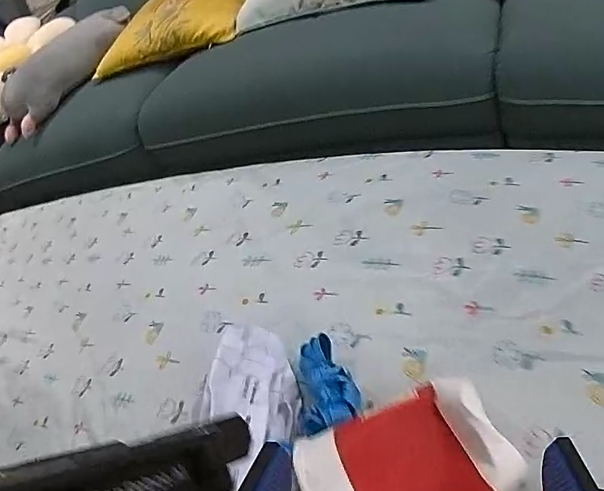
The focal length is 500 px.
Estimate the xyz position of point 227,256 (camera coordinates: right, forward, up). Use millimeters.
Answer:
(-57, 379, -7)

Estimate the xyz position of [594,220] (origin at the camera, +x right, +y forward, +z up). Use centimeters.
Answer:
(18.3, 27.9, 2.2)

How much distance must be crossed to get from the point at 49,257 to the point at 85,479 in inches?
18.22

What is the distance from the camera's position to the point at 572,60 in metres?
0.618

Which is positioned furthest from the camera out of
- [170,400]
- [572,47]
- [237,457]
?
[572,47]

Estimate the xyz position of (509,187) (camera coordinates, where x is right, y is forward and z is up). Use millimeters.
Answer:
(143, 329, 44)

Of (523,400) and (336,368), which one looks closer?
(523,400)

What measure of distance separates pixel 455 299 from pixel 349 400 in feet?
0.289

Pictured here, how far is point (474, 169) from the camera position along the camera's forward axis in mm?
357

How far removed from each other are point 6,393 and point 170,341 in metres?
0.182

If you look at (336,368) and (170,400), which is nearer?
(336,368)

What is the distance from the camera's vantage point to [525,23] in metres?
0.691

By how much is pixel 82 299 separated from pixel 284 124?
20.32 inches

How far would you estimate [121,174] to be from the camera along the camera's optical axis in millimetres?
1060

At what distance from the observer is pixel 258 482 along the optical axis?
95 mm

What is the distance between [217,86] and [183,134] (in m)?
0.112

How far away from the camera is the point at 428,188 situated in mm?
357

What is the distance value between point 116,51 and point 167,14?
0.516ft

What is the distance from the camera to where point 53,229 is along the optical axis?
55.3 centimetres

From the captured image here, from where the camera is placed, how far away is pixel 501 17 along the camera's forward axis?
742 millimetres

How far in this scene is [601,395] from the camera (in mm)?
196

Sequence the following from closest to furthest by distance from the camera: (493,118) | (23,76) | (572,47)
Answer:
1. (572,47)
2. (493,118)
3. (23,76)

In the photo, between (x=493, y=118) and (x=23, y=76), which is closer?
(x=493, y=118)
